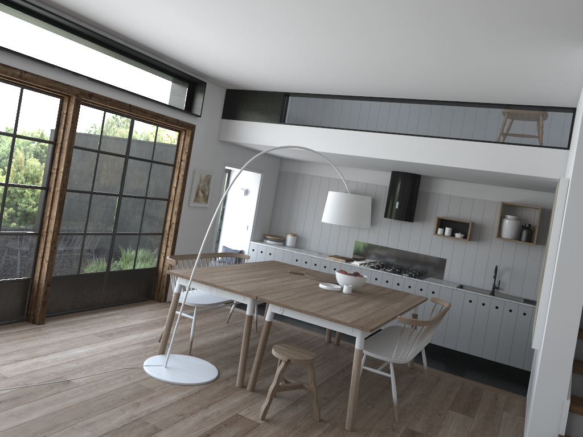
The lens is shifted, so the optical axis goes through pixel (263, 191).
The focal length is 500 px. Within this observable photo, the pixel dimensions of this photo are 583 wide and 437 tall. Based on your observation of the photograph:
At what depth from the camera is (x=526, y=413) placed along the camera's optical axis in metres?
4.28

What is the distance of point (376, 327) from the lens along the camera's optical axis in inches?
143

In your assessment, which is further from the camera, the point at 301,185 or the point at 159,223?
the point at 301,185

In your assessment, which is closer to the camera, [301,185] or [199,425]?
[199,425]

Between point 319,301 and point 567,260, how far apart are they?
5.97ft

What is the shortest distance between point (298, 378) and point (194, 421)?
1.33 metres

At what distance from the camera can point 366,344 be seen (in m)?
4.19

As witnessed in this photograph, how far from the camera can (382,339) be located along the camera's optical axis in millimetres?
4421

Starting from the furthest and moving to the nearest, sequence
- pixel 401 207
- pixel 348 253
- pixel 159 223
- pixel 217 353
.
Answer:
pixel 348 253
pixel 401 207
pixel 159 223
pixel 217 353

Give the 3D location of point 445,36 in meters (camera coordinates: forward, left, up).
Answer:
(3.49, -1.27, 1.08)

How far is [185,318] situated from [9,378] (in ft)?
7.78

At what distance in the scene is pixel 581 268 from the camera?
3186mm

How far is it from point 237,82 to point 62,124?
229cm

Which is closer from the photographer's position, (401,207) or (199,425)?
(199,425)

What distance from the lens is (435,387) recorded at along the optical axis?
4780 millimetres

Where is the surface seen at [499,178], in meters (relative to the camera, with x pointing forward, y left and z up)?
(5.70, -2.69, 0.15)

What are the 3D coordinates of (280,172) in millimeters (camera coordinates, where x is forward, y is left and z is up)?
(8411, -299, 316)

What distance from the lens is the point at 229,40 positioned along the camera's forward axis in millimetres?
4441

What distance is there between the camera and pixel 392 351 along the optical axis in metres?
4.10

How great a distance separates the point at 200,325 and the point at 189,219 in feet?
4.87

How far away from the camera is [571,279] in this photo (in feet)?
10.5

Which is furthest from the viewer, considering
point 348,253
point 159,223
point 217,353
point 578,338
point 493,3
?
point 348,253

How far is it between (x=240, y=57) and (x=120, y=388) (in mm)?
3162
